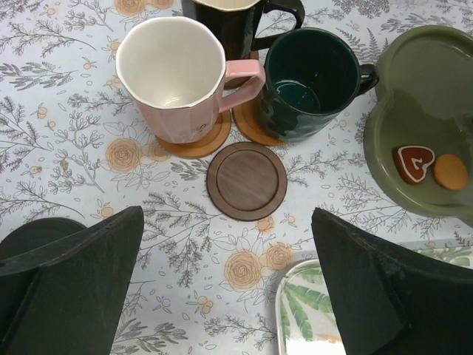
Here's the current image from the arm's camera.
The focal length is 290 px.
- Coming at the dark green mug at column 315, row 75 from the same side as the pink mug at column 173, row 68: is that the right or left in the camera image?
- Left.
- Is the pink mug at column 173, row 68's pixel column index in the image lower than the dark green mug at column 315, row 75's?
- Yes.
